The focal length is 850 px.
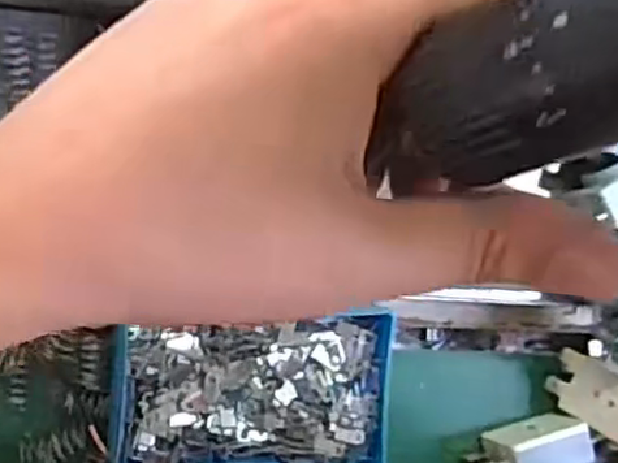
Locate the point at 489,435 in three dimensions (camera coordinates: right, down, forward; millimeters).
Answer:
(80, 92, 400)

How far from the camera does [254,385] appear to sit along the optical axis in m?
0.356

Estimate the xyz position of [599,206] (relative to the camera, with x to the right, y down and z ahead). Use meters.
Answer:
(0.114, -0.010, 0.365)

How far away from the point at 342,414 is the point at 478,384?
0.252ft

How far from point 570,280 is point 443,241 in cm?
2.6

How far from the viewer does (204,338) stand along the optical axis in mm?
352

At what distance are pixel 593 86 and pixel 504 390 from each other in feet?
0.901

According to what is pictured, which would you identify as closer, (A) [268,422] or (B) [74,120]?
(B) [74,120]

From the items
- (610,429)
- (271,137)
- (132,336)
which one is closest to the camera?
(271,137)

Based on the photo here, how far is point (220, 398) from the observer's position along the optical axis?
352mm

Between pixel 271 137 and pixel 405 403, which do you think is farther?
pixel 405 403

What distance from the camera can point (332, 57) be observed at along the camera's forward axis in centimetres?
16.6

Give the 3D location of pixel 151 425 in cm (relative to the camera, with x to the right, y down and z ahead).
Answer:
(-6.4, 7.9, 33.9)

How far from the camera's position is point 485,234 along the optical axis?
0.593 ft

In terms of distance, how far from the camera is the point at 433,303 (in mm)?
396

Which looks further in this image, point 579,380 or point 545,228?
point 579,380

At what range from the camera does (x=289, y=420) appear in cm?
35.6

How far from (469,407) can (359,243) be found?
25.0cm

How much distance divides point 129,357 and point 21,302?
17.8 centimetres

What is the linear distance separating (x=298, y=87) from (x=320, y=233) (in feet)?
0.095

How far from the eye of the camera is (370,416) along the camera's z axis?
36.6cm

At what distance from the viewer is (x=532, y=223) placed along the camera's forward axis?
18.0 centimetres

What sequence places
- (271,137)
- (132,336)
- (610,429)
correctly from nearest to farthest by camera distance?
(271,137) < (132,336) < (610,429)
